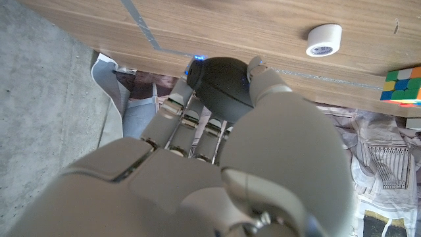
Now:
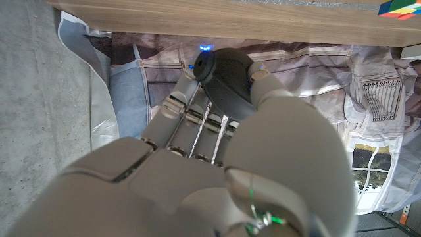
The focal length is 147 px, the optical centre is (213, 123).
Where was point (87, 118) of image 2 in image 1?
[95, 144]
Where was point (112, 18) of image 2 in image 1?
[140, 62]
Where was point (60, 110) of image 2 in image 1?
[74, 136]
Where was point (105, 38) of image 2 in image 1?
[130, 74]
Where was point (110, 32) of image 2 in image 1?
[135, 70]
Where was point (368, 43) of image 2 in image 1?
[371, 110]
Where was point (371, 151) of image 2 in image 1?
[383, 221]
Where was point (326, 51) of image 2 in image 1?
[331, 111]
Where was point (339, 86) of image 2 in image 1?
[345, 146]
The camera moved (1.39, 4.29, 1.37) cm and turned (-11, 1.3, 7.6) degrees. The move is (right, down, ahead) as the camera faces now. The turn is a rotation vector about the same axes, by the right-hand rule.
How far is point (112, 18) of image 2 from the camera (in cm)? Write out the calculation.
Match in image 1: (140, 62)
Lens distortion: small, but non-square pixels can throw off triangulation
Estimated depth ≈ 43.8 cm
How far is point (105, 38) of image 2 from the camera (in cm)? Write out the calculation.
Match in image 1: (130, 74)
Lens distortion: small, but non-square pixels can throw off triangulation
Estimated depth ≈ 54.9 cm
